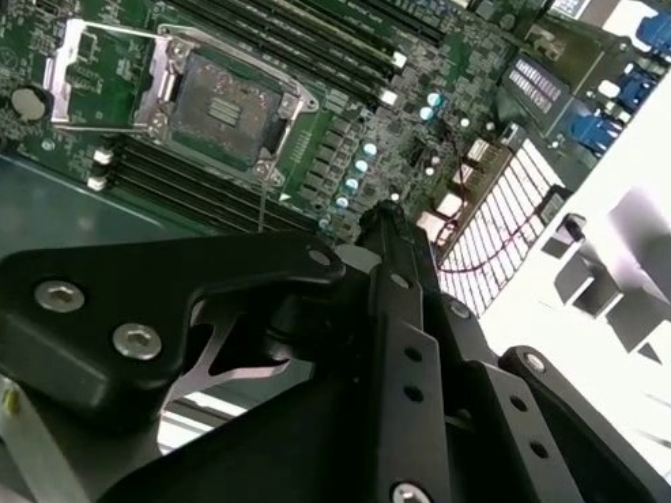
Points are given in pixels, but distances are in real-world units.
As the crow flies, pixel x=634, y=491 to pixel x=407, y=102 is 11.0 inches.
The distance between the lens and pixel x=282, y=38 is 12.7 inches.
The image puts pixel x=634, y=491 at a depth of 3.5 inches.
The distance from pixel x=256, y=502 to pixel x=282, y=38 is 11.8 inches.
